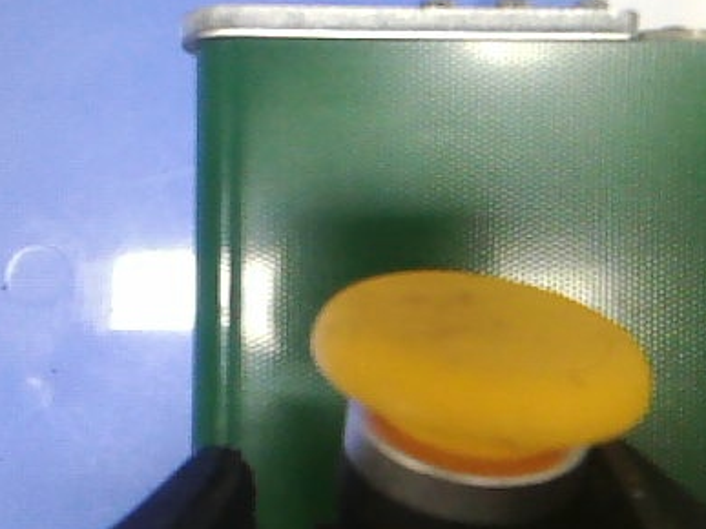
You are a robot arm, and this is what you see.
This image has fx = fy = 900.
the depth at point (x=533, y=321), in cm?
10.6 cm

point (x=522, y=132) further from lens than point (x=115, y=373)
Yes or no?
no

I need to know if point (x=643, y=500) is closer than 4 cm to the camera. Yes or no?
no

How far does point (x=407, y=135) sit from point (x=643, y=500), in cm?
7.8 cm

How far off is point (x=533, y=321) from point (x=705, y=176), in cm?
5.8 cm

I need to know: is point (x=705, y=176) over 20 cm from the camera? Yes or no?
no

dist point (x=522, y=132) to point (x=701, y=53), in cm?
3.2 cm

